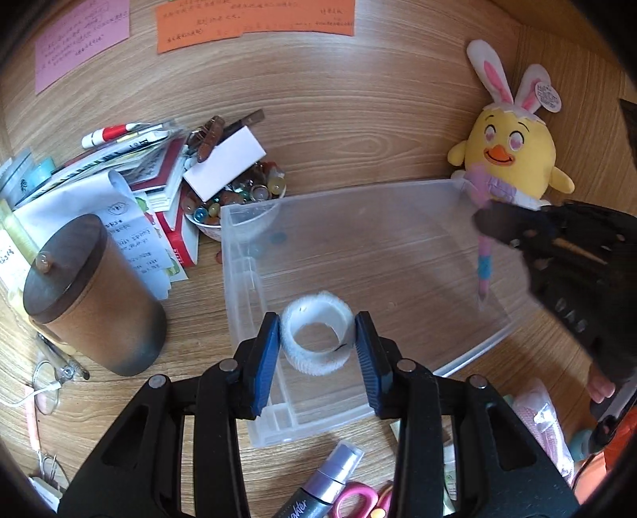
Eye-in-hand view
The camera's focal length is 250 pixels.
the yellow chick plush located at (510,155) depth estimate	0.229 m
estimated 3D distance, the fuzzy white roll located at (317,339) to the wood-grain desk located at (358,132)	0.253 m
the fuzzy white roll located at (317,339) distance to camera	0.190 m
the wood-grain desk located at (358,132) depth value	0.285 m
distance camera to the surface at (423,284)	0.228 m
closest between the surface at (397,397) and the surface at (509,384)	the surface at (397,397)
the surface at (379,373) compared to the surface at (423,254), nearer	the surface at (379,373)
the surface at (435,297) vs the surface at (482,124) nearer	the surface at (435,297)
